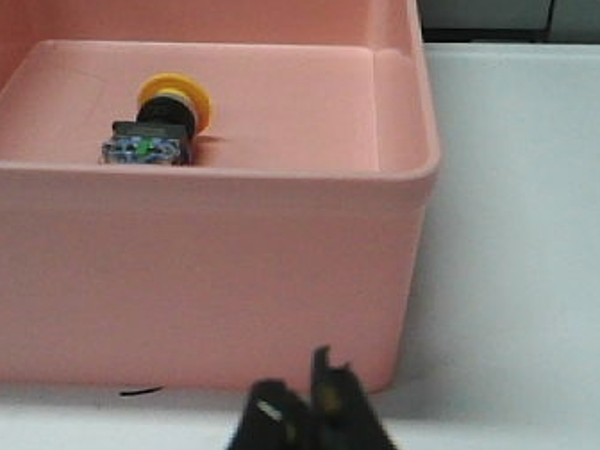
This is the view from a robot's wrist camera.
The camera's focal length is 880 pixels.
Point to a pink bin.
<81, 265>

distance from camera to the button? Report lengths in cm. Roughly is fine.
The estimated depth of the button from the camera is 43 cm.

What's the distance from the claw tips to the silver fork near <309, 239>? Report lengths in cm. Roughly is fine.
I can't answer that: there isn't a silver fork in the photo.

